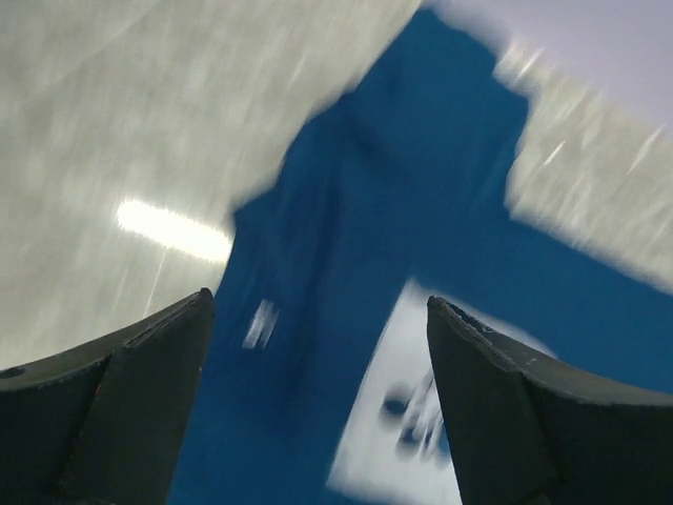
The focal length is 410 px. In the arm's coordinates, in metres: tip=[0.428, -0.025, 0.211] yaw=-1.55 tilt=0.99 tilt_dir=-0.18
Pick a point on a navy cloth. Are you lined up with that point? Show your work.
Navy cloth: pixel (386, 197)
Spot straight below the gripper: (257, 294)
Gap right in the image: about 0.110 m
Gap up in the image: about 0.087 m
Image right, in the arm's axes = (cos(yaw), sin(yaw)) = (cos(-1.55), sin(-1.55)) = (0.021, -1.000)
Image up, in the arm's axes = (-sin(yaw), cos(yaw)) = (1.000, 0.021)
Move = gap right * image right + gap up * image up = 0.110 * (0.021, -1.000) + 0.087 * (1.000, 0.021) = (0.089, -0.108) m
Target = tip + move = (0.428, -0.025) + (0.089, -0.108) = (0.517, -0.133) m
Distance to move = sqrt(0.089^2 + (-0.108)^2) = 0.140 m
Lined up (within 0.02 m)? 0.140 >= 0.02, so no
